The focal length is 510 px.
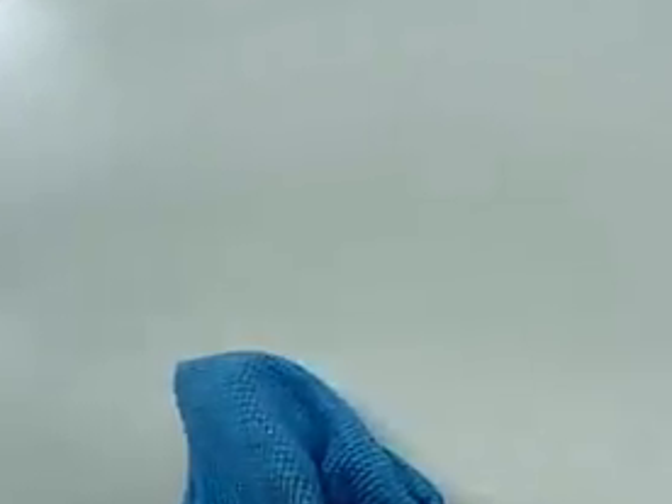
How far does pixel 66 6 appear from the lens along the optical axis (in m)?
0.393

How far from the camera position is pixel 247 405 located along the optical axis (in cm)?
12.0

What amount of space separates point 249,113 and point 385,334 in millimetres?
123

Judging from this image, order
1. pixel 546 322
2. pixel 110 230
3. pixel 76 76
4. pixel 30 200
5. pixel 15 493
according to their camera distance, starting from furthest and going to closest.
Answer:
pixel 76 76 > pixel 30 200 > pixel 110 230 > pixel 15 493 > pixel 546 322

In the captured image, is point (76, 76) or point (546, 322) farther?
point (76, 76)

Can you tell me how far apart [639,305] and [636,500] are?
0.056m

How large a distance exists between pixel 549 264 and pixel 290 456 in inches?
3.80

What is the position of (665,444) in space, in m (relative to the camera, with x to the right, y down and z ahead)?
(0.093, 0.049, 0.113)

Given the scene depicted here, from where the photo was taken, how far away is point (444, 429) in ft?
0.444

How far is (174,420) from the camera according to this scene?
0.163m

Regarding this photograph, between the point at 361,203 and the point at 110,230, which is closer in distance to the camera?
the point at 361,203

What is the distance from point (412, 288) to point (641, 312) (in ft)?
0.237

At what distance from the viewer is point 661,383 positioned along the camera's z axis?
12.2cm

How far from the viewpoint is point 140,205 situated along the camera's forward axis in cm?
21.8

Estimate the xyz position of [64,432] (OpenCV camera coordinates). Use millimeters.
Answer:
(-108, 69, 174)

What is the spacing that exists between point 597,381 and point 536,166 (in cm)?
7.5

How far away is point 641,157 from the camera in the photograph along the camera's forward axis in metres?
0.156

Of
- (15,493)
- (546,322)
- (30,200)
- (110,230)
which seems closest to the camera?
(546,322)

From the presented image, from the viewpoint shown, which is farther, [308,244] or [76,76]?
[76,76]

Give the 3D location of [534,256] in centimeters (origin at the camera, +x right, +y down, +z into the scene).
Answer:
(6.2, 0.0, 15.2)

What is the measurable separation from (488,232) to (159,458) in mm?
133

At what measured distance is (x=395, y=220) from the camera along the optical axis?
0.568ft

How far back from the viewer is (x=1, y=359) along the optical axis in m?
0.206
